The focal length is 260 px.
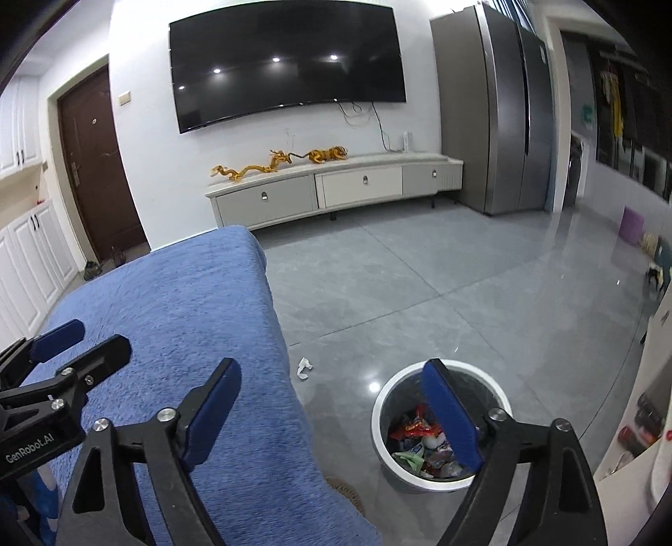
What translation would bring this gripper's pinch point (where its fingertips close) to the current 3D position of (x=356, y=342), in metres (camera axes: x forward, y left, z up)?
(0.730, -0.083, -0.132)

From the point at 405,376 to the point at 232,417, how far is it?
33.1cm

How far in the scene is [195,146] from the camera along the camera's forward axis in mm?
1296

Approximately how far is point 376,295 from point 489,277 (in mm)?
572

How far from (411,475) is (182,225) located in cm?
187.9

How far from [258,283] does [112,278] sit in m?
0.410

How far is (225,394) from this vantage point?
91mm

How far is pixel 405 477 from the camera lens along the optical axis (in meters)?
0.286

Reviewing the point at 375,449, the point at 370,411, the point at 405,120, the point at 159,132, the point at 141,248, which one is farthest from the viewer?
the point at 141,248

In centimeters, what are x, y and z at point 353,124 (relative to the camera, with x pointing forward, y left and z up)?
(154.1, -14.8, 118.5)

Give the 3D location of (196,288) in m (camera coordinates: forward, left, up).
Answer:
(0.353, 0.205, 0.006)

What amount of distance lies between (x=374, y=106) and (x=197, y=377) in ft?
6.434

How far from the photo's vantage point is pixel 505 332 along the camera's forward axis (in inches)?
31.33

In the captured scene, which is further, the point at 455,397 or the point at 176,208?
the point at 176,208

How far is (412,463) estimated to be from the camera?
40.0 centimetres

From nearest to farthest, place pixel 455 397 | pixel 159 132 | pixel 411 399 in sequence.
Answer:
1. pixel 455 397
2. pixel 411 399
3. pixel 159 132

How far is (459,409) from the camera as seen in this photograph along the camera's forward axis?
7.4 centimetres

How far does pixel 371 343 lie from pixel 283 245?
0.902 m

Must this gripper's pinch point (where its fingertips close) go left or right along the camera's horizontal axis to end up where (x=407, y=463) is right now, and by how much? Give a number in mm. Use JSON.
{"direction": "right", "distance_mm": 144}

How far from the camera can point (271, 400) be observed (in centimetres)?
20.0

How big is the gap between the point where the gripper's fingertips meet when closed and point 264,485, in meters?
0.111

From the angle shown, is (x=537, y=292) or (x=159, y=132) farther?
(x=159, y=132)

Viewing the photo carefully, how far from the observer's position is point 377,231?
154.0 cm

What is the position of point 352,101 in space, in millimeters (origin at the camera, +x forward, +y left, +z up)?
(1387, -139, 1286)

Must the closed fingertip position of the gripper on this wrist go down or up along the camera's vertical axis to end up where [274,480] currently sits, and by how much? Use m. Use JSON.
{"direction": "down", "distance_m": 0.096}

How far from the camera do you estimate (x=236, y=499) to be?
0.129m

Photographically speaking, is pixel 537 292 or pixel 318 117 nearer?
pixel 537 292
